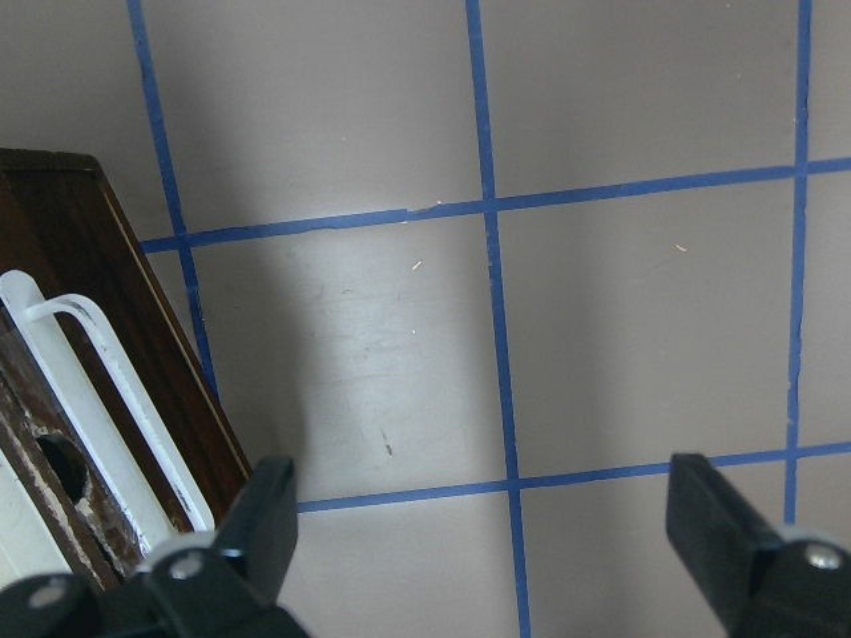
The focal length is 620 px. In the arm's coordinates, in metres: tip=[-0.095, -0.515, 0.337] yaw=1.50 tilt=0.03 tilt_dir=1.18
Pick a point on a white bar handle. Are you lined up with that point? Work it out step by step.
White bar handle: at (31, 313)
Spot straight below the gripper: (448, 275)
Gap right in the image ≈ -0.218 m
Gap up in the image ≈ 0.010 m, after correcting for the viewing angle (in raw pixels, the point is below the landing spot)
Image right, in the arm's axes = (cos(yaw), sin(yaw)) = (cos(1.50), sin(1.50)) = (0.071, 0.997)
Image up, in the arm's axes = (-sin(yaw), cos(yaw)) = (-0.997, 0.071)
Move = gap right × image right + gap up × image up = -0.218 × (0.071, 0.997) + 0.010 × (-0.997, 0.071) = (-0.025, -0.217) m
Target = tip + move = (-0.095, -0.515) + (-0.025, -0.217) = (-0.120, -0.732) m
Distance to move = √((-0.025)² + (-0.217)²) = 0.218 m
Lined up (within 0.02 m)? 0.218 ≥ 0.02, so no
